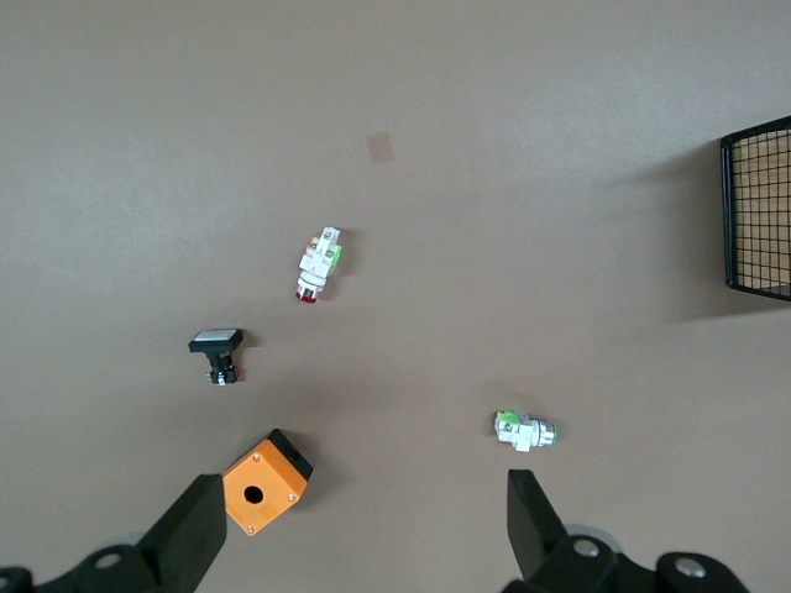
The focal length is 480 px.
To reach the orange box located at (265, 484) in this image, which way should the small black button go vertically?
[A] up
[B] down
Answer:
B
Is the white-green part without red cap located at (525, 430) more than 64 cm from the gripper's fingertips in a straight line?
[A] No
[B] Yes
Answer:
A
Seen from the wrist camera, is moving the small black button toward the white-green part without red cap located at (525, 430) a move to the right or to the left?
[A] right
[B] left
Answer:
A
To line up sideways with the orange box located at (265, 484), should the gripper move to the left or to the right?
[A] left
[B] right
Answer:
A
